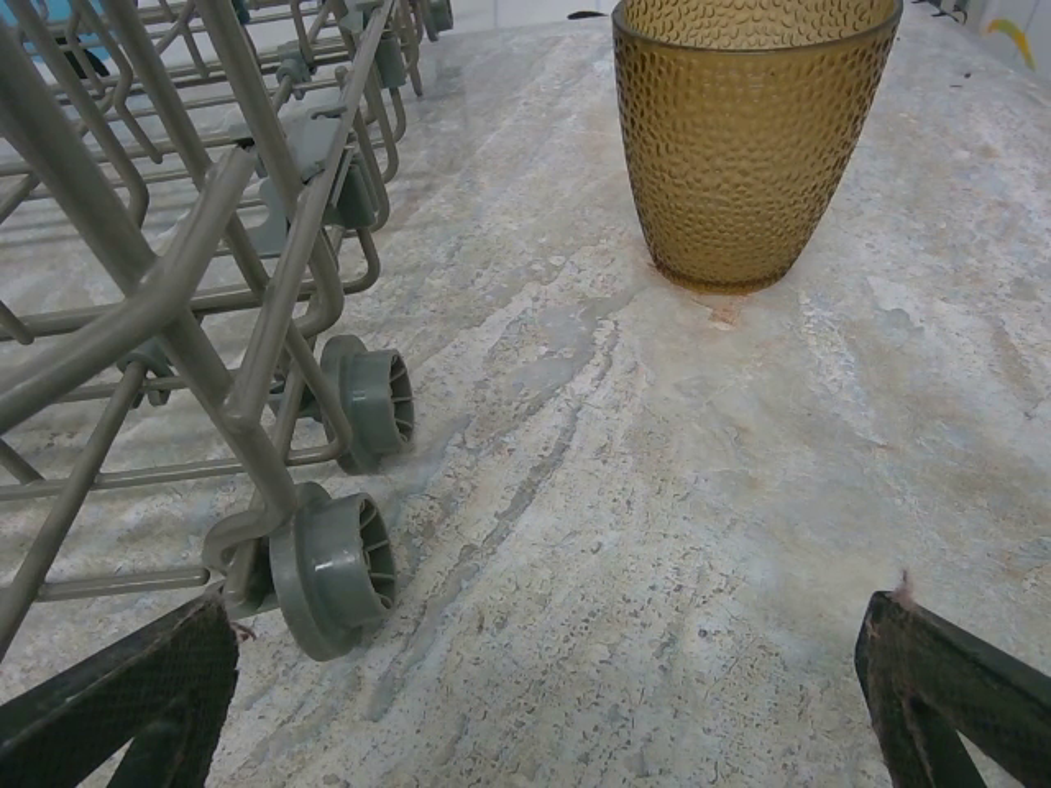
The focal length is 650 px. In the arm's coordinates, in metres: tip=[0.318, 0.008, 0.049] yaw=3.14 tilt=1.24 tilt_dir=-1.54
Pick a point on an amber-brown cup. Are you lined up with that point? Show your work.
Amber-brown cup: at (746, 94)
Going straight down, the gripper lands at: (566, 725)
Gap right in the image: about 0.053 m
Gap up in the image: about 0.116 m
Image right, in the arm's axes = (cos(yaw), sin(yaw)) = (cos(3.14), sin(3.14)) = (-1.000, 0.002)
Image up, in the arm's axes = (-sin(yaw), cos(yaw)) = (-0.002, -1.000)
Move = gap right * image right + gap up * image up = 0.053 * (-1.000, 0.002) + 0.116 * (-0.002, -1.000) = (-0.053, -0.116) m
Goal = tip + move = (0.318, 0.008) + (-0.053, -0.116) = (0.265, -0.108) m
Length of the move = sqrt((-0.053)^2 + (-0.116)^2) = 0.128 m
Lined up (within 0.02 m)? 0.128 >= 0.02, so no
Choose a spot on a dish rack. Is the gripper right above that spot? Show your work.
Dish rack: at (337, 151)
Going straight down, the gripper lands at: (566, 725)
Gap right in the image: about -0.040 m
Gap up in the image: about 0.091 m
Image right, in the arm's axes = (cos(yaw), sin(yaw)) = (cos(3.14), sin(3.14)) = (-1.000, 0.002)
Image up, in the arm's axes = (-sin(yaw), cos(yaw)) = (-0.002, -1.000)
Move = gap right * image right + gap up * image up = -0.040 * (-1.000, 0.002) + 0.091 * (-0.002, -1.000) = (0.040, -0.091) m
Goal = tip + move = (0.318, 0.008) + (0.040, -0.091) = (0.358, -0.083) m
Length of the move = sqrt(0.040^2 + (-0.091)^2) = 0.099 m
Lined up (within 0.02 m)? 0.099 >= 0.02, so no
